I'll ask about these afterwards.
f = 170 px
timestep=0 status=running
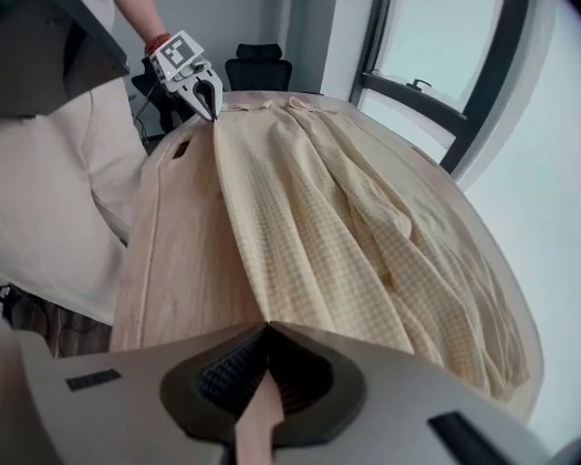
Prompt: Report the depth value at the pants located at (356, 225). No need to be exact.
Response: Roughly 0.18 m.

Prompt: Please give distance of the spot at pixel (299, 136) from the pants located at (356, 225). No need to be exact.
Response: Roughly 0.19 m.

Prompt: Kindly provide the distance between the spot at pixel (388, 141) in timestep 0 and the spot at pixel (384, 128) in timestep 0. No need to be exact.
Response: Roughly 0.16 m.

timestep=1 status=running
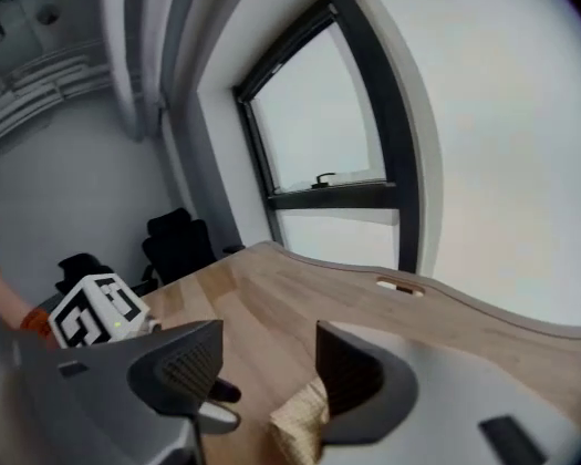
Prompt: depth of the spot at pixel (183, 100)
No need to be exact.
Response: Roughly 1.06 m.

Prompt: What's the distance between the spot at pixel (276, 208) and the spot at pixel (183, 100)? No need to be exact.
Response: Roughly 1.30 m.

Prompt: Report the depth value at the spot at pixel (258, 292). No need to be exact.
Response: Roughly 0.46 m.

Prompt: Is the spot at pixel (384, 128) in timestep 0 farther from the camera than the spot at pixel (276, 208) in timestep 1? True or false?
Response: False.

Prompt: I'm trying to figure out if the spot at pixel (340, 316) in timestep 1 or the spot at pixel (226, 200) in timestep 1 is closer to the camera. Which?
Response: The spot at pixel (340, 316) in timestep 1.

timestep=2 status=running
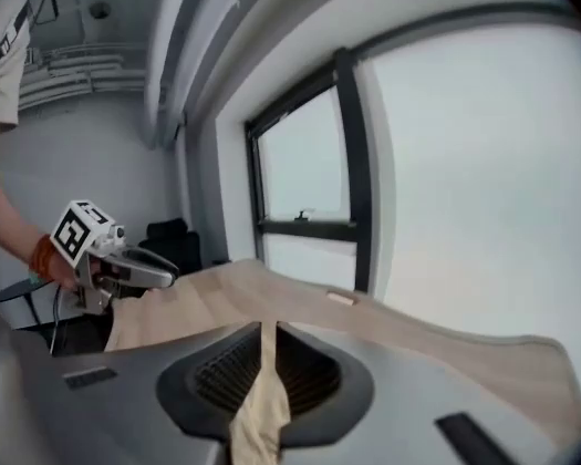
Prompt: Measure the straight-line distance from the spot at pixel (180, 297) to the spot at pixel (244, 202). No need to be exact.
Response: Roughly 0.92 m.

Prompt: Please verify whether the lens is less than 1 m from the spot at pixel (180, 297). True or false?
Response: True.

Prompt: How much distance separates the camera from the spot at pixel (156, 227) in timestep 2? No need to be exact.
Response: Roughly 1.15 m.

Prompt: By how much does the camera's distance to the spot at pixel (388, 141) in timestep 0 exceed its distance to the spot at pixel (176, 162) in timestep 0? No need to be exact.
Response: Roughly 0.21 m.

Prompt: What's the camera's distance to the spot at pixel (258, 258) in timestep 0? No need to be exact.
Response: Roughly 0.14 m.

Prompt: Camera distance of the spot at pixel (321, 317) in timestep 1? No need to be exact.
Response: Roughly 0.33 m.

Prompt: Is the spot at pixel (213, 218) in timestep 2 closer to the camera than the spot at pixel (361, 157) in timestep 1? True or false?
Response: False.

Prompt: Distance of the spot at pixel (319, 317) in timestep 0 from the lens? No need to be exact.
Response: Roughly 0.12 m.

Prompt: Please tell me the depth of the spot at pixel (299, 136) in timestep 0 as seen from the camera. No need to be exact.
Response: Roughly 0.27 m.

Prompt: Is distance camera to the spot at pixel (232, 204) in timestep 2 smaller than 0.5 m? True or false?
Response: False.

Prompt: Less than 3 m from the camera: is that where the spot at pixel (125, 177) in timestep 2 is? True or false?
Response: True.

